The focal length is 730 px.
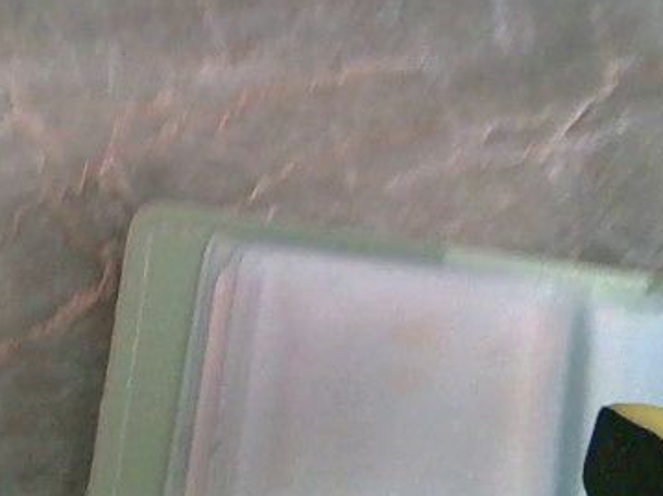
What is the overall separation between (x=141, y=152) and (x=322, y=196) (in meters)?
0.034

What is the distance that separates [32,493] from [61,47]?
7.6cm

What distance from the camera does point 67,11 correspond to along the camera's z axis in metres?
0.119

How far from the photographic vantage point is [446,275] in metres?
0.143

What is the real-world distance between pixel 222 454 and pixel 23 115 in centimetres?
6.9

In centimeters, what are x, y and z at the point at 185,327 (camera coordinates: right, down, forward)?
(-2.6, 1.4, 12.8)

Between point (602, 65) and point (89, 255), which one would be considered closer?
point (89, 255)

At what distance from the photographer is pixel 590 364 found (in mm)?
153

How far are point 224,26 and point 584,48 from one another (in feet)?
0.242

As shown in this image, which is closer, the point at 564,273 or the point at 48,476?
the point at 48,476

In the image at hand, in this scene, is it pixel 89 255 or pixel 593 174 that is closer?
pixel 89 255

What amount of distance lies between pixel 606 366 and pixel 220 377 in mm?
77

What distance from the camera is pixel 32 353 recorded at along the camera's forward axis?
0.119 meters

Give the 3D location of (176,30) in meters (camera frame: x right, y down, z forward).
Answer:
(-0.028, -0.039, 0.125)

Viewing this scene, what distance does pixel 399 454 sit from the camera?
14.1 cm

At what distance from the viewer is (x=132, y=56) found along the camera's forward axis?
12.3 cm

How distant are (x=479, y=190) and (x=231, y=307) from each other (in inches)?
2.08

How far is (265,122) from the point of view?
13.1 centimetres

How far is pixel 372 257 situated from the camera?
138 millimetres

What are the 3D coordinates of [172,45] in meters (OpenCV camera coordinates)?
(-0.028, -0.036, 0.125)

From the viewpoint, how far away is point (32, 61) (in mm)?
117
